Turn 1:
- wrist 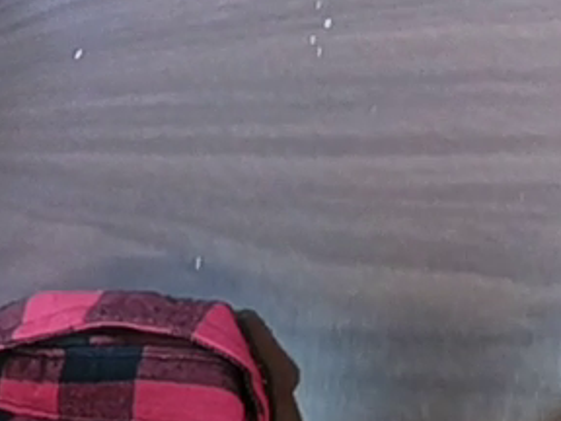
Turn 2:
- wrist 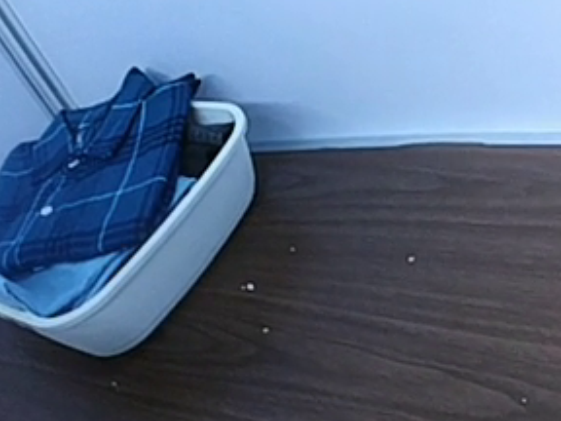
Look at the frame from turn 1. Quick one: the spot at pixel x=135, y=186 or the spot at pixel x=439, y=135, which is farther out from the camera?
The spot at pixel x=135, y=186
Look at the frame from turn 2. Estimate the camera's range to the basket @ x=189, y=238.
About 0.546m
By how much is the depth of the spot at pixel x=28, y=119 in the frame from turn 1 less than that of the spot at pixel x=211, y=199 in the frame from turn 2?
0.238m
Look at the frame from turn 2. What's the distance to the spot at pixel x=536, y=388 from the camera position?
About 0.360m
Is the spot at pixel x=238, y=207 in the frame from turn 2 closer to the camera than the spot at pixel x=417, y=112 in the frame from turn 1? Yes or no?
No
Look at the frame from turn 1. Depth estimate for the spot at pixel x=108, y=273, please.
About 0.248m
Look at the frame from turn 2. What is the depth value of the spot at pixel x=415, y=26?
About 0.540m
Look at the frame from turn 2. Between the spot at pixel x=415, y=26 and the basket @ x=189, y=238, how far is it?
About 0.260m
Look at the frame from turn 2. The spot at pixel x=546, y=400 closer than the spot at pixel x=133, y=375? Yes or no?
Yes
